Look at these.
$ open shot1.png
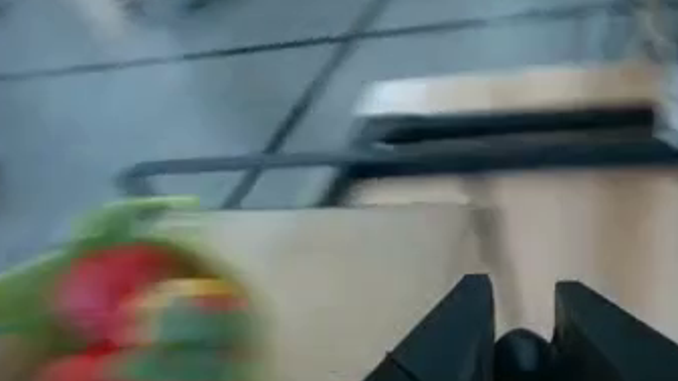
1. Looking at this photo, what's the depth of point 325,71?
297.0 centimeters.
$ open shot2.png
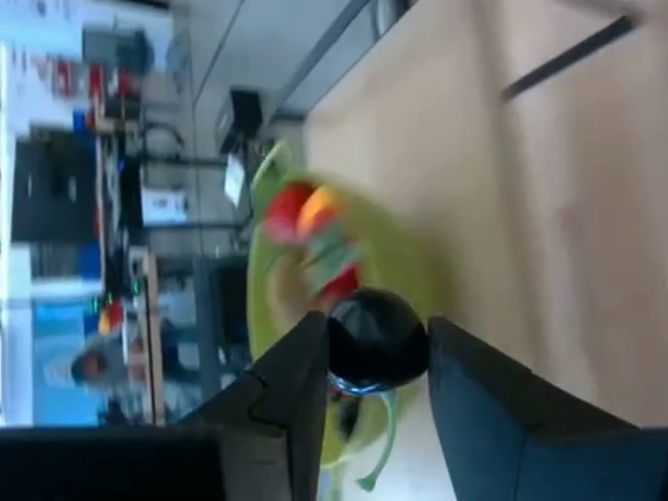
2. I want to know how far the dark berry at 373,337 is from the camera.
10.2 centimeters.
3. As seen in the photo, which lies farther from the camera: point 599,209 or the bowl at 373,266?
Point 599,209.
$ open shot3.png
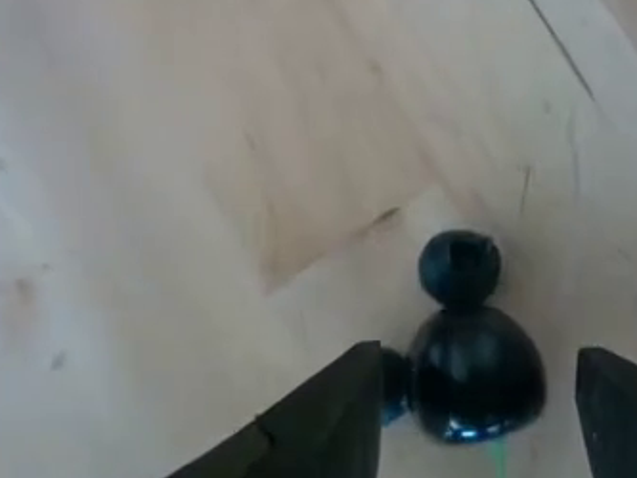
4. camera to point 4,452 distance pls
15.6 centimeters.
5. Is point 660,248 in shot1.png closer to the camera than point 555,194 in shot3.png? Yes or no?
No.
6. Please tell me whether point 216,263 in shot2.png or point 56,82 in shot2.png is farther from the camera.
Point 56,82 in shot2.png.
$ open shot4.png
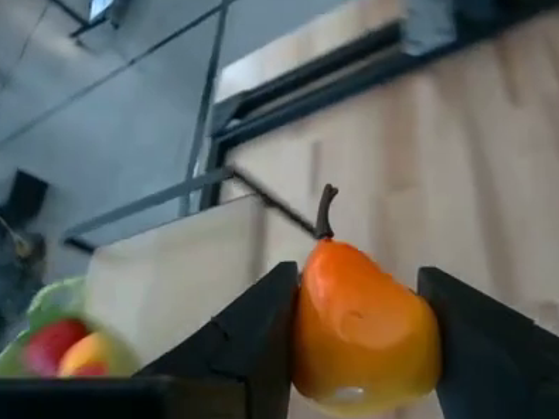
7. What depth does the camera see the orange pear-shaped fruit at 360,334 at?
8.2 centimeters.
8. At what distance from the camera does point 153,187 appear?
246.7 centimeters.
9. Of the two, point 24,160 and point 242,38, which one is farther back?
Point 24,160.
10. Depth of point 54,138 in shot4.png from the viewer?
363.4 centimeters.
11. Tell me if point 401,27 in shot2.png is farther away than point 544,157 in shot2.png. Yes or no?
No.
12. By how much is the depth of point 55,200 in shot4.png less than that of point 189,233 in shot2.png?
56.0 centimeters.
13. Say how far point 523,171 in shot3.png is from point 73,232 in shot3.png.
10.2 centimeters.
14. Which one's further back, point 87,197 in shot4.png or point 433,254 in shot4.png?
Point 87,197 in shot4.png.
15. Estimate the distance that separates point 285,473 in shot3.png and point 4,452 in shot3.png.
11.8 centimeters.
